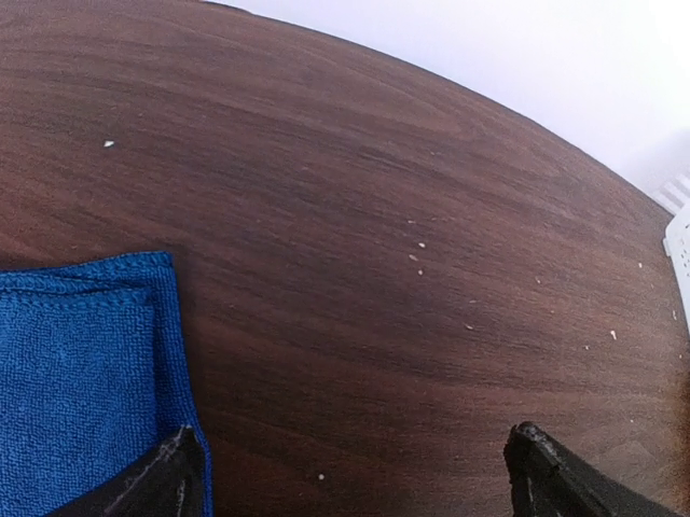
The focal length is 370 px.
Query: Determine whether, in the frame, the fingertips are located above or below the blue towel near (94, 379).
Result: below
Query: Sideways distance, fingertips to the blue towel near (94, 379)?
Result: left by 7.9 cm
